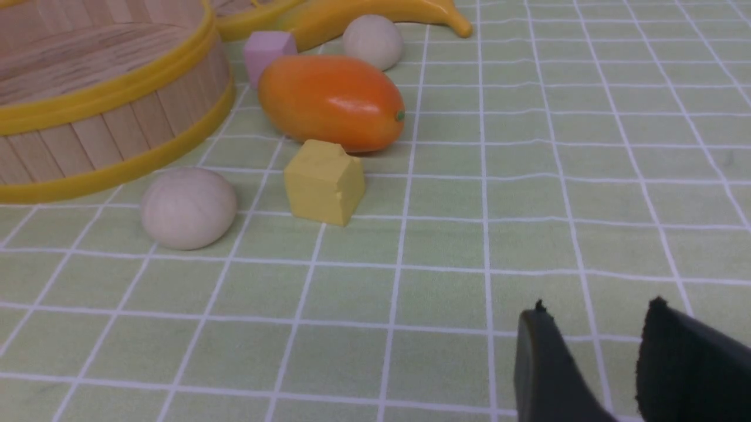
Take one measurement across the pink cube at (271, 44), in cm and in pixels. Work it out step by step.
Real size ≈ 4.3 cm
Endpoints: (246, 67), (286, 32)
Apparent size = √((286 − 246)² + (67 − 32)²) = 53 px
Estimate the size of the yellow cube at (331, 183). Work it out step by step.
Real size ≈ 5.2 cm
Endpoints: (283, 173), (364, 190)
Apparent size = √((364 − 283)² + (190 − 173)²) = 83 px
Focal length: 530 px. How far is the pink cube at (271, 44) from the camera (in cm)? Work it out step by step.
Depth = focal length × real size / apparent size = 530 × 4.3 / 53 = 43.0 cm
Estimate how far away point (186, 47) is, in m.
0.362
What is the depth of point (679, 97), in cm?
39.8
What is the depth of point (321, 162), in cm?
30.8
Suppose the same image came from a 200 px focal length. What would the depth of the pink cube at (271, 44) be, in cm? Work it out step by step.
Depth = focal length × real size / apparent size = 200 × 4.3 / 53 = 16.2 cm
